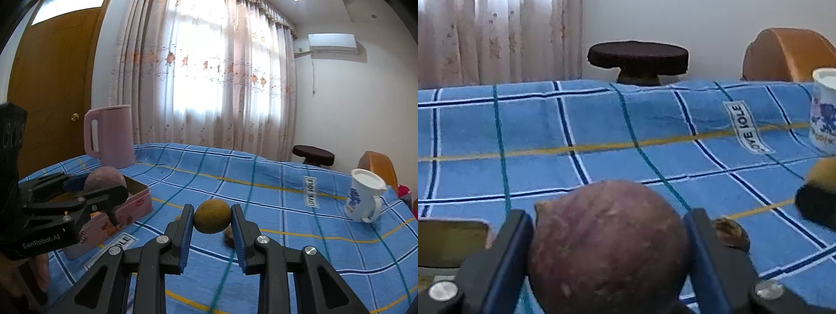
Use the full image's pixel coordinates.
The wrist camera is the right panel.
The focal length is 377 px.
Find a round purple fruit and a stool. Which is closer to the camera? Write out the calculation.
Round purple fruit: pixel (609, 259), depth ~ 8.8 cm
Stool: pixel (637, 59), depth ~ 210.8 cm
Compare the depths: 8.8 < 210.8
Closer to the camera: round purple fruit
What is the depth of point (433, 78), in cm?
136.8
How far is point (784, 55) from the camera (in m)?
1.367
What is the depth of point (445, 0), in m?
1.301
